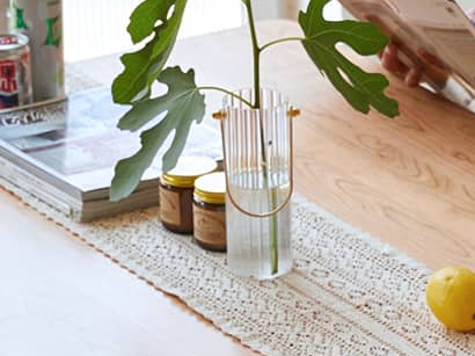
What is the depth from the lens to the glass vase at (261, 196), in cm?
298.6
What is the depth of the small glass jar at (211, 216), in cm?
305.6
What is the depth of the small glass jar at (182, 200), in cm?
311.6
